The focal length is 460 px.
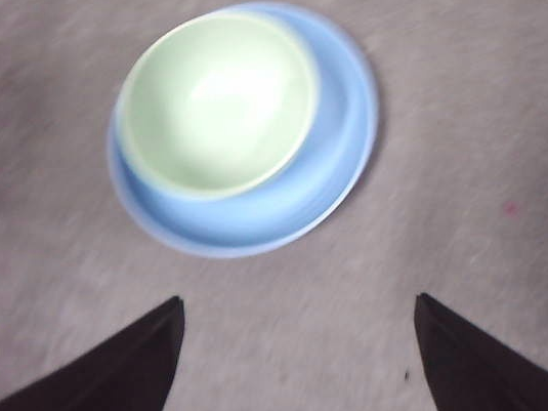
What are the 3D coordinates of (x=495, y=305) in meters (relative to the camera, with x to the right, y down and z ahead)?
(0.147, 0.067, 0.303)

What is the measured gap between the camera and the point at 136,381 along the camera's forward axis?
3.79 inches

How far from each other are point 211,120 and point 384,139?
14.2 centimetres

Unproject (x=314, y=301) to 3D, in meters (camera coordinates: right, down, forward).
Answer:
(0.029, 0.068, 0.325)

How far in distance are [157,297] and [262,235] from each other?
0.295 feet

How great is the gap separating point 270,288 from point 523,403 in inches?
10.50

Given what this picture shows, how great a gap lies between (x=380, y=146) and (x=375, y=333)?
0.139 m

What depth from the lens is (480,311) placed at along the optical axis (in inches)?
11.95

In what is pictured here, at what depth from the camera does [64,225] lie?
0.377 m

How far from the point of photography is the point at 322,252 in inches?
13.15

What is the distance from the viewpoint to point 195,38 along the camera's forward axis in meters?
0.354

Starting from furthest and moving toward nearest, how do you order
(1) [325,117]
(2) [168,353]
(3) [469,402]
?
(1) [325,117] → (2) [168,353] → (3) [469,402]

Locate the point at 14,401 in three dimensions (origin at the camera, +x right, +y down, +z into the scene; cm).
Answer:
(-4.2, 3.2, 7.8)

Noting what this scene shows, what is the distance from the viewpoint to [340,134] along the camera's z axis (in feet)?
1.167

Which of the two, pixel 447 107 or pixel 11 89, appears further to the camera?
pixel 11 89

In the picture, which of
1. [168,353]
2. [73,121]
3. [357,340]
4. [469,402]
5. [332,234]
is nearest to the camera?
[469,402]

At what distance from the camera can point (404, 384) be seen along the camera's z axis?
299mm

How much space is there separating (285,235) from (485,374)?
252 mm

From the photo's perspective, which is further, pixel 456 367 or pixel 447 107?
pixel 447 107

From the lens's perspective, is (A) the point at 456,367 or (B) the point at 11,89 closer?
(A) the point at 456,367

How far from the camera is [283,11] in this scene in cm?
37.3

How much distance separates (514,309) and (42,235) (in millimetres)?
353

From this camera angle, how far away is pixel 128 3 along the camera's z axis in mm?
432
